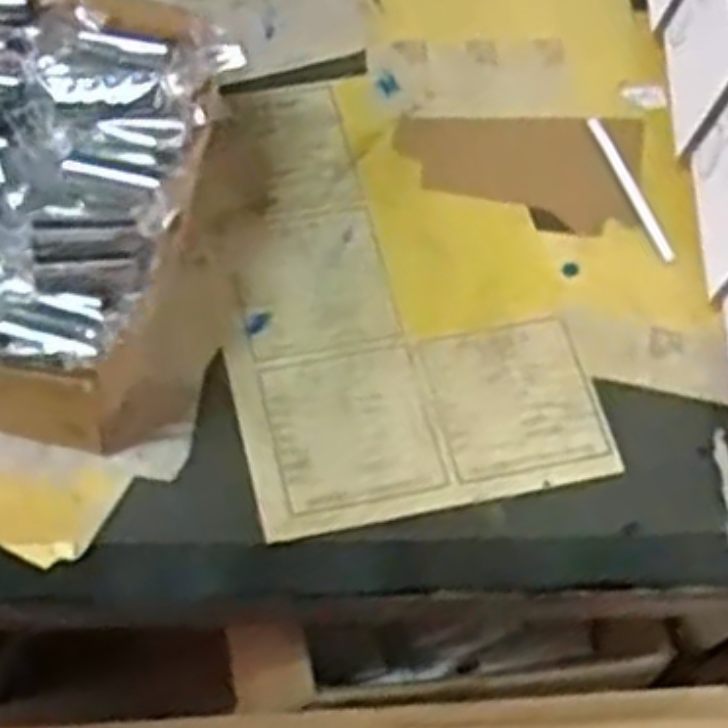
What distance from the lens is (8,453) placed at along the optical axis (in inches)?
22.90

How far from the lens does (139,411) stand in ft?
1.942

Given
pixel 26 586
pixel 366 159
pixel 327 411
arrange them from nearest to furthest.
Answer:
pixel 26 586 → pixel 327 411 → pixel 366 159

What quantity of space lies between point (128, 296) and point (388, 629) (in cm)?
38.2

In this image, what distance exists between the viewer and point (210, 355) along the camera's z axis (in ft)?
1.992

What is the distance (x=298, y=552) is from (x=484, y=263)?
0.609 feet

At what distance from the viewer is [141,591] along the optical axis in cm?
55.8

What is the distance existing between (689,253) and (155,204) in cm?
28.8

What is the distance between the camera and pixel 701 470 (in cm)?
62.6

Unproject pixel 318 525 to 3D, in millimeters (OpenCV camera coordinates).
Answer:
(-22, 76, 584)

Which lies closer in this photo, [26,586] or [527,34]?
[26,586]

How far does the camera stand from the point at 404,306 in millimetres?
635

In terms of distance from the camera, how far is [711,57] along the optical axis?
2.115 ft

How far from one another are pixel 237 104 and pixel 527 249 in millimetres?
179

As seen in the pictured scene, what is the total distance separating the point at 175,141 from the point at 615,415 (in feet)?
0.835

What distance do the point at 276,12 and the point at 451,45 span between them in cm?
10.3

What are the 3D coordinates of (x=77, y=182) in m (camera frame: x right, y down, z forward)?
(-0.138, -0.087, 0.586)

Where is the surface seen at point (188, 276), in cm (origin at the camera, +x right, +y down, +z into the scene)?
(-9.0, -4.5, 62.9)

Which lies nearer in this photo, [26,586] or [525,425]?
[26,586]

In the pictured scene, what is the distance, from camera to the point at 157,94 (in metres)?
0.586

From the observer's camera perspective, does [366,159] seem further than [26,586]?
Yes

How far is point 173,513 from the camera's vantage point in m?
0.578

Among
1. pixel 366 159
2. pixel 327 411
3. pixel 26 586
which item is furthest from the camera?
pixel 366 159
